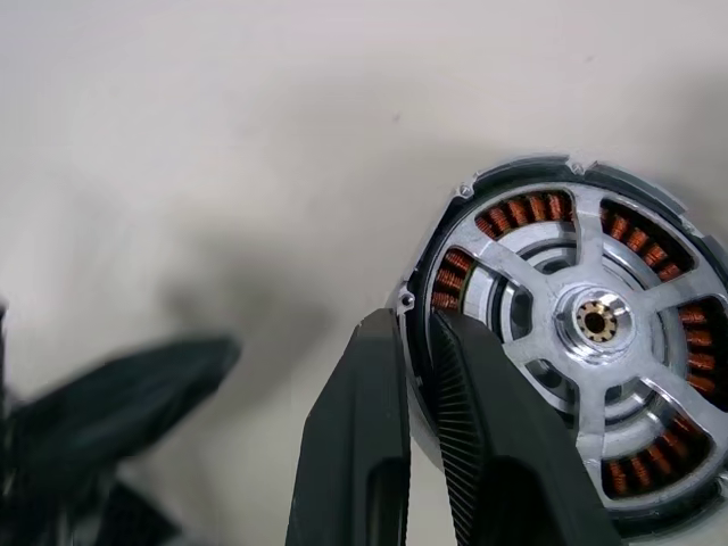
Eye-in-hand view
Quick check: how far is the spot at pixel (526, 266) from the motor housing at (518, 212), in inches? ~0.6 inches
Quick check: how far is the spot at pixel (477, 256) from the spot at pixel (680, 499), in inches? ~2.5 inches
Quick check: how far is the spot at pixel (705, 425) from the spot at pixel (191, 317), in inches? ~7.7 inches
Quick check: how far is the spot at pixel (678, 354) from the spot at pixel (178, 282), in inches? ~8.1 inches
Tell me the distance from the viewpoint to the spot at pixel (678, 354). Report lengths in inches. It's about 3.9 inches away.
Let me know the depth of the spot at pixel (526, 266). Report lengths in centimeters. Depth: 10.2 centimeters.
